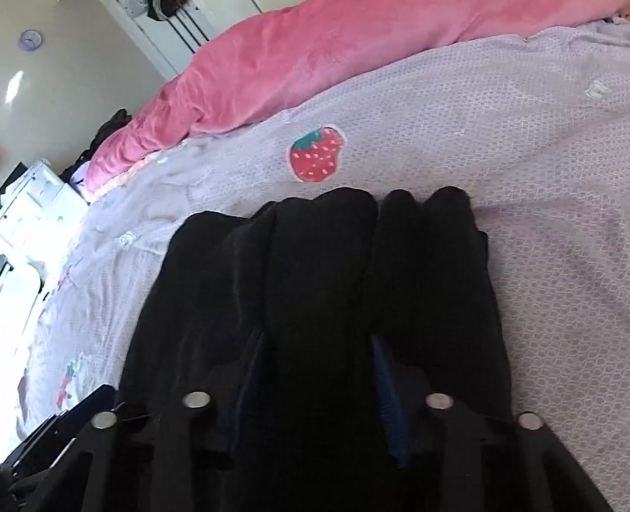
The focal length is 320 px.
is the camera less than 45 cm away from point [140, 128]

No.

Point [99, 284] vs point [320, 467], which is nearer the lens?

Point [320, 467].

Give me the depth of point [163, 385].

15.3 cm.

